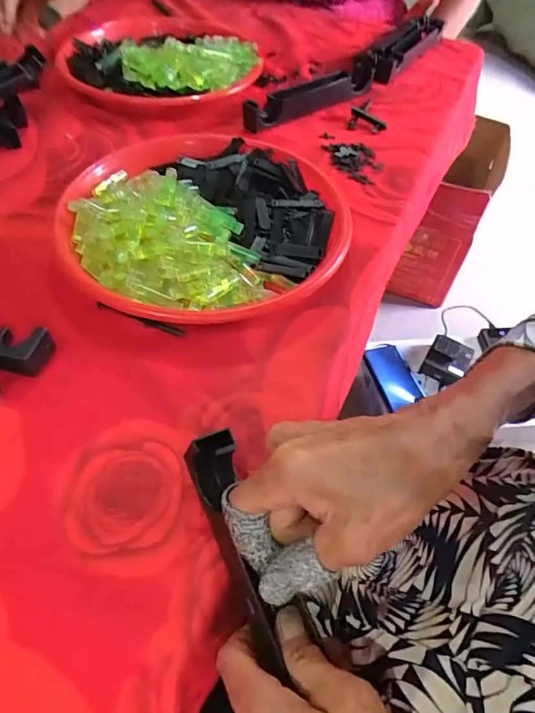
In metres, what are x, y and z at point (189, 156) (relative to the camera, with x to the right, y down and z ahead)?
(-0.079, -0.202, 0.488)

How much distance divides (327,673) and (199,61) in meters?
0.610

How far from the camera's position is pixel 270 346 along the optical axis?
1.200ft

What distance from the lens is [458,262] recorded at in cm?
104.6

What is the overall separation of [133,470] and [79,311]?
0.132 metres

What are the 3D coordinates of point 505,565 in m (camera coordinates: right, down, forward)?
(0.123, 0.108, 0.249)

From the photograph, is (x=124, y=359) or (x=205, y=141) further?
(x=205, y=141)

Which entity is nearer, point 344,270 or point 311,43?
point 344,270

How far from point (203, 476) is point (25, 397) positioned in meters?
0.144

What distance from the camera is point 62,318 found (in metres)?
0.363

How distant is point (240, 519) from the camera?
237 millimetres

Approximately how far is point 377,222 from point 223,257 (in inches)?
6.71

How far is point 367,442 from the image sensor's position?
22.5cm

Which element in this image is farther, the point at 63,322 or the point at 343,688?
the point at 63,322

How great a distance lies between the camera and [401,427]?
0.774 ft

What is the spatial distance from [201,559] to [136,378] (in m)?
0.131

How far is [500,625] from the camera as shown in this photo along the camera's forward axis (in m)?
0.220

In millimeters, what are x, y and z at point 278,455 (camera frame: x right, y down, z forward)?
(5, 46, 221)

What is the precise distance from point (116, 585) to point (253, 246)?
0.948 feet

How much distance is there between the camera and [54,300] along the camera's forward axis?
1.221 ft

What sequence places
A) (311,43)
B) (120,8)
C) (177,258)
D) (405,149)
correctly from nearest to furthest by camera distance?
1. (177,258)
2. (405,149)
3. (311,43)
4. (120,8)

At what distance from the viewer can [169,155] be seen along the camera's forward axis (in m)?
0.486

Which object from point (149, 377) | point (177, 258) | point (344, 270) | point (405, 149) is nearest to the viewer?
point (149, 377)
